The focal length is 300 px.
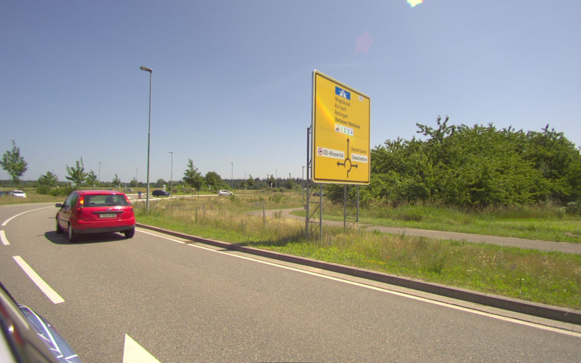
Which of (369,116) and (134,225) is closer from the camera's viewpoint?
(134,225)

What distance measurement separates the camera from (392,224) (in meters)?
15.0

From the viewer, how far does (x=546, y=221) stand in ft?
66.9

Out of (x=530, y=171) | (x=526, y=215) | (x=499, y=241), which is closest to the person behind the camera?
(x=499, y=241)

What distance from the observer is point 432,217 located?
51.0 ft

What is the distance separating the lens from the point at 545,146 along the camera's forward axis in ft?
92.2

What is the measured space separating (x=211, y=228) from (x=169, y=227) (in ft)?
5.63

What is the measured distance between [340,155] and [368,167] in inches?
70.3

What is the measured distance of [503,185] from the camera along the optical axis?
19809 millimetres

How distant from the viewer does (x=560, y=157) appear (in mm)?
25294

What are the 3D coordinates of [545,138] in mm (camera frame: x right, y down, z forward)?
(23997, -3773, 27897)

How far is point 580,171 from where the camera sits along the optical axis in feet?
77.1

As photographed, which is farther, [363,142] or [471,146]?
[471,146]

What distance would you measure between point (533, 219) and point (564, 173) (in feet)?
28.6

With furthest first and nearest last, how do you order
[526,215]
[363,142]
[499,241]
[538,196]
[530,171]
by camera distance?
[530,171]
[538,196]
[526,215]
[499,241]
[363,142]

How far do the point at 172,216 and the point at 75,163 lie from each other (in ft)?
167

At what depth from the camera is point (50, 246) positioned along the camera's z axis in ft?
26.6

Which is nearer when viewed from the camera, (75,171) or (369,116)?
(369,116)

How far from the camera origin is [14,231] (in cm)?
1120

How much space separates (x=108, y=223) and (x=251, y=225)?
488 cm

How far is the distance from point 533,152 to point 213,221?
2768 cm

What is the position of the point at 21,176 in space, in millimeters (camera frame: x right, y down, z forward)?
(-34568, -478, 39505)

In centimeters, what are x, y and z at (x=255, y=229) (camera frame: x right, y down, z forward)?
(-111, 174, 1099)
